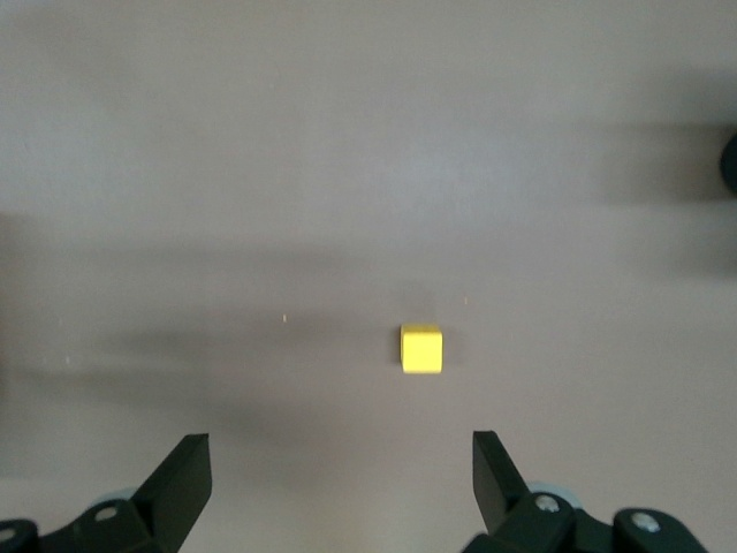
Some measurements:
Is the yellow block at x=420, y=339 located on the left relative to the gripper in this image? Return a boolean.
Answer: False
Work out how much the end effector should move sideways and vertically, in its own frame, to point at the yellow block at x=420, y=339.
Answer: 7.7 centimetres right / 6.4 centimetres down
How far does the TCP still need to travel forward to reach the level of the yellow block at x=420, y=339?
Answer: 39.6 centimetres
